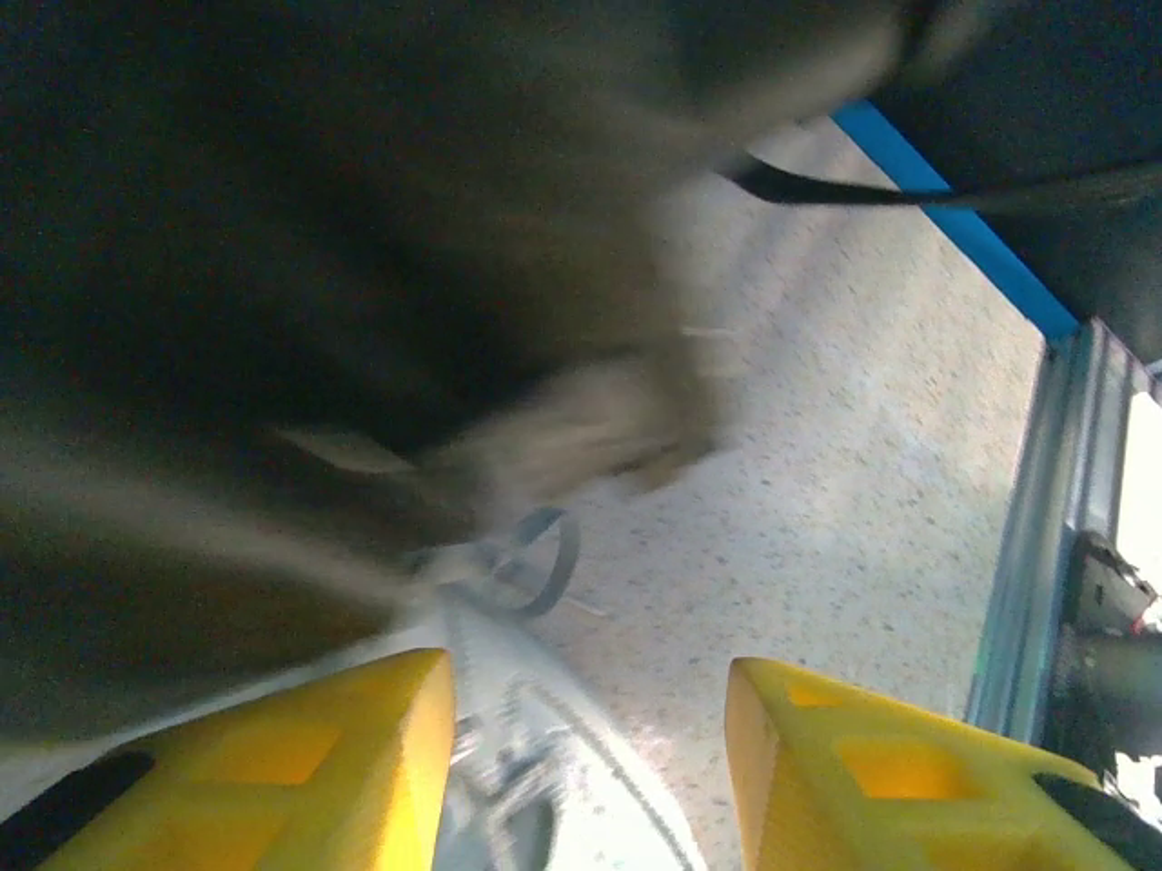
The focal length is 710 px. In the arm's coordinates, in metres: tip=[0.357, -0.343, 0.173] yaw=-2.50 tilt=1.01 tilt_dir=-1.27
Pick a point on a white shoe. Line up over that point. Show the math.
White shoe: pixel (545, 799)
Spot straight below the gripper: (358, 738)
Offset right in the image ~ 0.036 m
Offset up in the image ~ -0.016 m
Image right, in the arm's axes = (cos(yaw), sin(yaw)) = (cos(-2.50), sin(-2.50)) = (-0.801, -0.598)
Image up, in the arm's axes = (-sin(yaw), cos(yaw)) = (0.598, -0.801)
Move = offset right * image right + offset up * image up = 0.036 * (-0.801, -0.598) + (-0.016) * (0.598, -0.801) = (-0.038, -0.009) m
Goal = tip + move = (0.357, -0.343) + (-0.038, -0.009) = (0.319, -0.352) m
Length of the move = sqrt((-0.038)**2 + (-0.009)**2) = 0.039 m
Lined up to begin with (within 0.02 m)? 0.039 >= 0.02, so no
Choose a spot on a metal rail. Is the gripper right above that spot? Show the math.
Metal rail: pixel (1032, 545)
Spot straight below the gripper: (358, 738)
Offset right in the image ~ 0.386 m
Offset up in the image ~ 0.119 m
Image right, in the arm's axes = (cos(yaw), sin(yaw)) = (cos(-2.50), sin(-2.50)) = (-0.801, -0.598)
Image up, in the arm's axes = (-sin(yaw), cos(yaw)) = (0.598, -0.801)
Move = offset right * image right + offset up * image up = 0.386 * (-0.801, -0.598) + 0.119 * (0.598, -0.801) = (-0.238, -0.326) m
Goal = tip + move = (0.357, -0.343) + (-0.238, -0.326) = (0.119, -0.669) m
Length of the move = sqrt((-0.238)**2 + (-0.326)**2) = 0.404 m
Lined up (within 0.02 m)? 0.404 >= 0.02, so no
